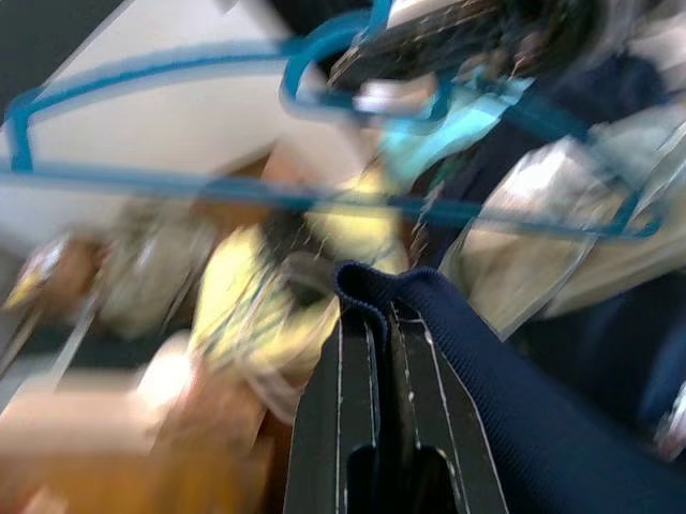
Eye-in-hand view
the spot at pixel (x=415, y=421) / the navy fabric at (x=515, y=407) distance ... 1.6 inches
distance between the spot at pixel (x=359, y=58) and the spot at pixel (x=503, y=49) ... 2.2 inches
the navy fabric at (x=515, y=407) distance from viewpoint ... 3.8 inches
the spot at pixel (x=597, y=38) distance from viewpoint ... 6.1 inches
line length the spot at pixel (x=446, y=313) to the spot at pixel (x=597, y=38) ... 4.8 inches
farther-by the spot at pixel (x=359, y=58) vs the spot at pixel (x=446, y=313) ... 2.6 inches
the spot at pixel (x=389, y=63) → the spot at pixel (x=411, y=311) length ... 4.9 inches
